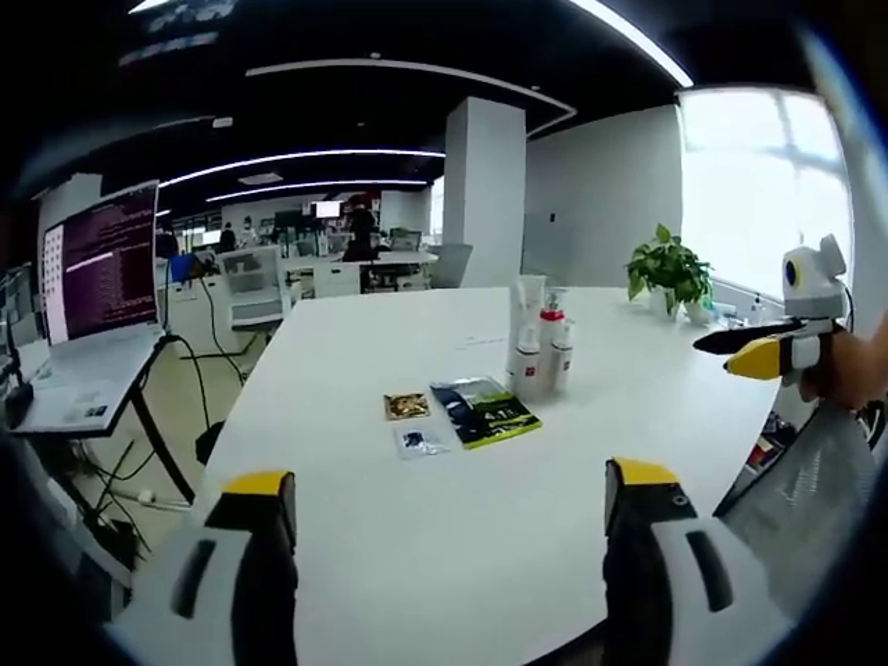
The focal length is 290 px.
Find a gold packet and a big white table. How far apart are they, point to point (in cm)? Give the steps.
Gold packet: pixel (405, 407), depth ≈ 41.2 cm
Big white table: pixel (415, 484), depth ≈ 27.5 cm
Offset in the image plane ≈ 5.8 cm
Depth offset = 41.2 − 27.5 = 13.7 cm
Total distance = √(offset in the image plane² + depth offset²) = √(5.8² + 13.7²) = 14.9 cm
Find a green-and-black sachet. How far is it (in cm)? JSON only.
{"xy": [486, 411], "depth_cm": 40.1}
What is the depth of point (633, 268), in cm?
102.2
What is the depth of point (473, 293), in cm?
117.8
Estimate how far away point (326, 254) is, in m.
2.98
